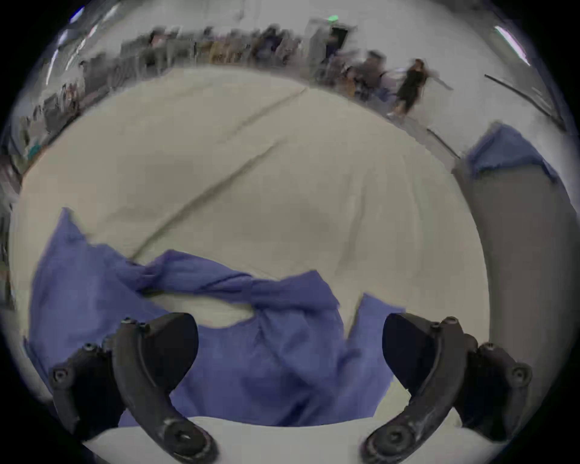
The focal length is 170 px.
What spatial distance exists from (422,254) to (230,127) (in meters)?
0.45

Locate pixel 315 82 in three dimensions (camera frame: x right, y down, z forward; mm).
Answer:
(528, -3073, 2620)

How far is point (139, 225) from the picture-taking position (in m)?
0.17

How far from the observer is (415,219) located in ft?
0.96

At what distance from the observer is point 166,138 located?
0.814 feet

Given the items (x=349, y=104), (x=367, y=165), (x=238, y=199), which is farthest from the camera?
(x=349, y=104)

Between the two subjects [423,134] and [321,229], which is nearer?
[321,229]

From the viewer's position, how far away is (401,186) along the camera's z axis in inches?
13.30

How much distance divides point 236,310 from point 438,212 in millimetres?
507

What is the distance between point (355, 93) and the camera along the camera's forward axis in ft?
8.88

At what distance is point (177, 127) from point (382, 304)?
486 mm

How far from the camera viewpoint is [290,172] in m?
0.26

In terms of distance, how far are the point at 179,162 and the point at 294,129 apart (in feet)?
0.81

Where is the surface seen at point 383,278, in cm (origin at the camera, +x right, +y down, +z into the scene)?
(12.9, 6.4, 20.9)

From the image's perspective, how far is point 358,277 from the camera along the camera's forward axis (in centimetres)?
20.2

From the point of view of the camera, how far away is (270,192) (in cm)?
23.3

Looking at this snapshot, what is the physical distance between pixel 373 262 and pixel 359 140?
0.35 meters

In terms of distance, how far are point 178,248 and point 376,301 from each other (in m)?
0.25

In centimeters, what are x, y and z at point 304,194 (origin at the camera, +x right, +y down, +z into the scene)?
(2.1, -5.4, 24.4)

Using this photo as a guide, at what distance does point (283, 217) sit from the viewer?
0.714 ft

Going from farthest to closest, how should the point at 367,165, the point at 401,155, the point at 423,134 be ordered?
the point at 423,134 → the point at 401,155 → the point at 367,165

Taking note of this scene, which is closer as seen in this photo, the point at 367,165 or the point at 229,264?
the point at 229,264

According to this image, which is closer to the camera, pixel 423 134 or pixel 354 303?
pixel 354 303
